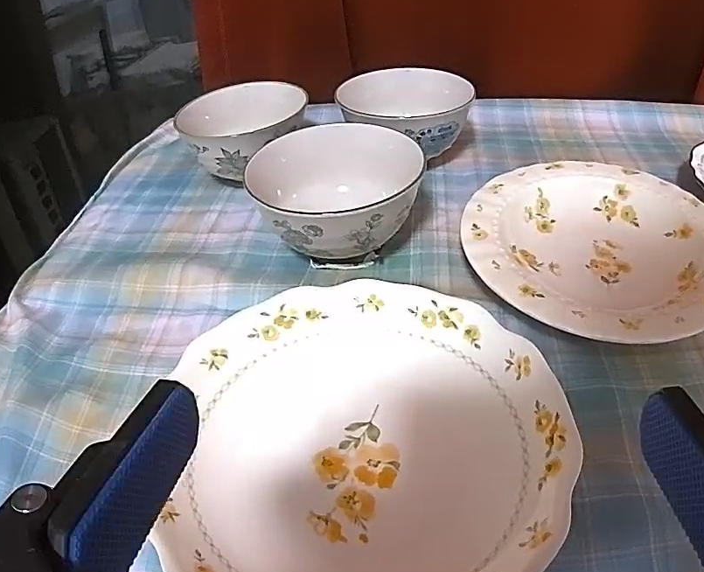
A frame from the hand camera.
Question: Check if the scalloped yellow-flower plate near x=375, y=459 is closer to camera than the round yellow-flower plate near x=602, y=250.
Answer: Yes

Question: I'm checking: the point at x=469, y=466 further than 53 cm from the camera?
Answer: No

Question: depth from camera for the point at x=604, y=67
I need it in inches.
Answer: 21.3 in

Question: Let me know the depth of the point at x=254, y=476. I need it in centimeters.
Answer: 26.5 cm

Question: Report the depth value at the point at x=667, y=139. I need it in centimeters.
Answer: 49.4 cm

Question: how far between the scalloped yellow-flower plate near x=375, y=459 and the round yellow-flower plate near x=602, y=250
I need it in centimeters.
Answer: 23.3 cm

